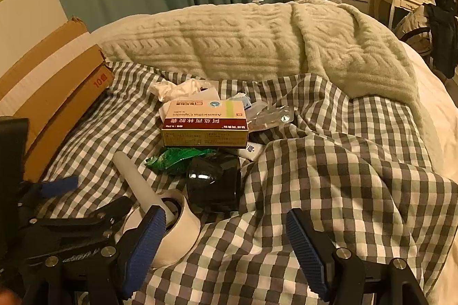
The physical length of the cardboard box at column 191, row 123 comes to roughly 4.0 inches.
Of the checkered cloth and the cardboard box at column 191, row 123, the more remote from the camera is the cardboard box.
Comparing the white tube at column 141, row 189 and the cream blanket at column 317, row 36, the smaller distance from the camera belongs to the white tube.
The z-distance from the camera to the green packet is 9.6 inches.
